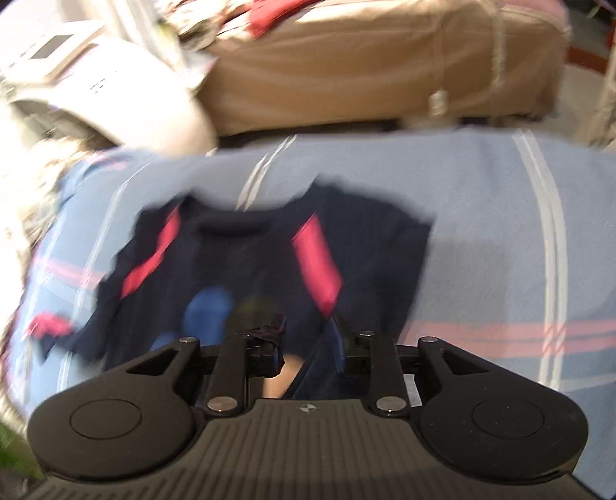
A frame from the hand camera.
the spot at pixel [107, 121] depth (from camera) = 57.4 centimetres
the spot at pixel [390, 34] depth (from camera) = 56.6 centimetres
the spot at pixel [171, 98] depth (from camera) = 74.3 centimetres
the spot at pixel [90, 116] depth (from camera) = 52.5 centimetres
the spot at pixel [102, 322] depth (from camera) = 27.5 centimetres
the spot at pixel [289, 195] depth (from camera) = 26.8 centimetres
